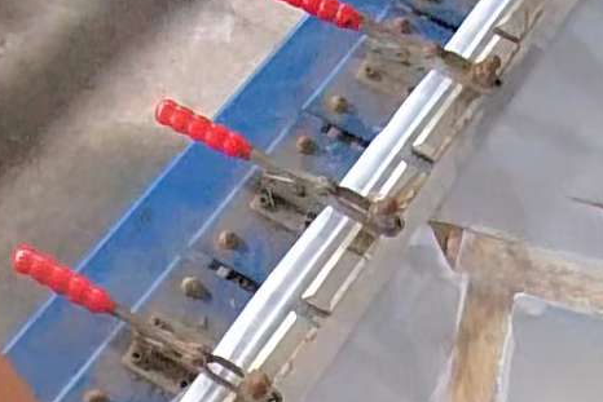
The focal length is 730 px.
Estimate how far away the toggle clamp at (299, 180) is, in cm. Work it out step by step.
Endpoints: (153, 113), (404, 224)
Physical size ~ 21.8 cm
Apparent size = sqrt((404 - 153)**2 + (224 - 113)**2) = 274 px
Depth = focal length * physical size / apparent size = 730 * 21.8 / 274 = 58.1 cm
